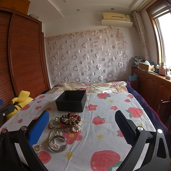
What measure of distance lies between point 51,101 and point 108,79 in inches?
78.27

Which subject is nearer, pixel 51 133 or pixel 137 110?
pixel 51 133

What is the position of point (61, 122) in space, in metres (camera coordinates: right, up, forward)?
(-0.085, -0.134, 0.262)

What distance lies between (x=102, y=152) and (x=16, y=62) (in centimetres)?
116.5

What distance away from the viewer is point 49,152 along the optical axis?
15.7 cm

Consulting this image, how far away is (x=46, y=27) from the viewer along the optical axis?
1898mm

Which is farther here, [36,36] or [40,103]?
[36,36]

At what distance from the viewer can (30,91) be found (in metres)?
0.98

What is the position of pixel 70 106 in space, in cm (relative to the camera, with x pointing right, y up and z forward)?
(-6.7, -9.3, 34.8)

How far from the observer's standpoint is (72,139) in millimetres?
212

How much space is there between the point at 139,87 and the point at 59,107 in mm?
1903

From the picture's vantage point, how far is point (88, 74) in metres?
2.26

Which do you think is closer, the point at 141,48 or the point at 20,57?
the point at 20,57

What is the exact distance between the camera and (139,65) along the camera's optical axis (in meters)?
1.59

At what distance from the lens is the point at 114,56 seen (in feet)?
6.56

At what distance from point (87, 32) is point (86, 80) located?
138.5cm

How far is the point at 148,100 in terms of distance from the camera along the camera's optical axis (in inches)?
49.05
